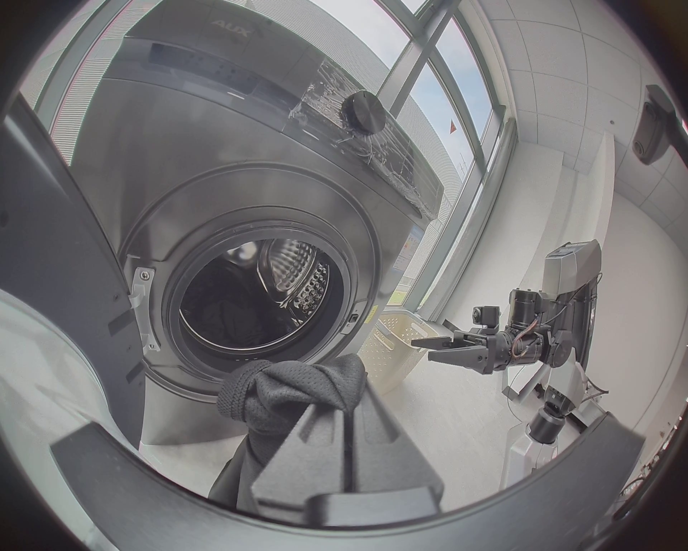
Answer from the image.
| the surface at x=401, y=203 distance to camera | 31.4 centimetres |
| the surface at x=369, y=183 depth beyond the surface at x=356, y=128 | 6.1 centimetres |
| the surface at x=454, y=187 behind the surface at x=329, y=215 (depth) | 135.1 centimetres |
